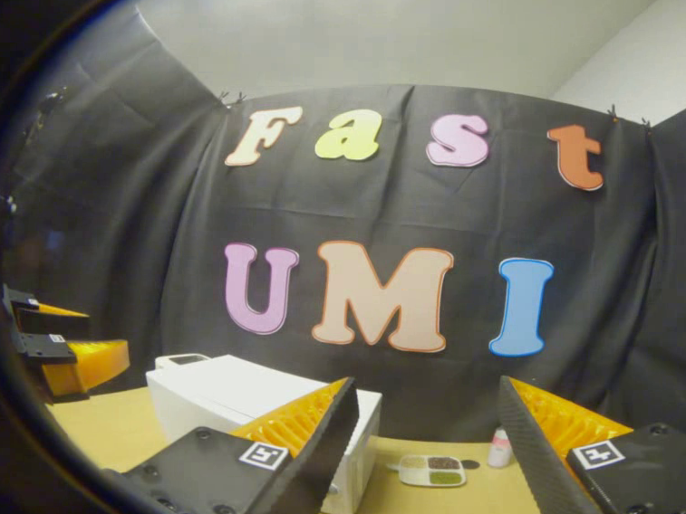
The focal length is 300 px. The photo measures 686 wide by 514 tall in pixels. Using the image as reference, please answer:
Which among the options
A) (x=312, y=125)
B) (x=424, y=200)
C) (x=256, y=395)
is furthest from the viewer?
(x=312, y=125)

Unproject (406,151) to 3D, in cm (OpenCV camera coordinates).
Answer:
(18.8, -39.1, 88.1)

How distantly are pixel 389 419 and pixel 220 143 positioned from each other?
1.335 m

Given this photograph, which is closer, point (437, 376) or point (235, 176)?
point (437, 376)

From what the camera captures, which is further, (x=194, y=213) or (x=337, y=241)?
(x=194, y=213)

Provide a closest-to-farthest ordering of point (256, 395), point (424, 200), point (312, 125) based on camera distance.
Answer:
point (256, 395), point (424, 200), point (312, 125)

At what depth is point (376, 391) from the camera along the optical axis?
0.770m

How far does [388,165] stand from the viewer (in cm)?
87.6

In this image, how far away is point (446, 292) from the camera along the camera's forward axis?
765 millimetres

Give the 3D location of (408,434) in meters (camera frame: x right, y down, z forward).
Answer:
(0.151, 0.619, 0.727)

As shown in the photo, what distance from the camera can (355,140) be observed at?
3.056 feet

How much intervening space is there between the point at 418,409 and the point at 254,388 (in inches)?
18.81

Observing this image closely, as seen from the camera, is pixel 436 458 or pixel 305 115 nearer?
pixel 436 458

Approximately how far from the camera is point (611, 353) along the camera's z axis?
0.569m

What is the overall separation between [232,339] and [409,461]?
0.695 metres

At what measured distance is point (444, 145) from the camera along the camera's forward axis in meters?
0.853

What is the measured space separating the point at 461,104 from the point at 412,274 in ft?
2.405

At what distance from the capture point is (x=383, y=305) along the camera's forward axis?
0.803 metres

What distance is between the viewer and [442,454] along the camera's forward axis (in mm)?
625

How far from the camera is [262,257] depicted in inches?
36.96

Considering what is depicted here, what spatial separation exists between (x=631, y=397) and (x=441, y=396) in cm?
63.0

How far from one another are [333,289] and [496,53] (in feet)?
6.733

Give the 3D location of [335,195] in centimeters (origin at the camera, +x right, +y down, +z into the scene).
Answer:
(-2.9, -21.9, 90.6)
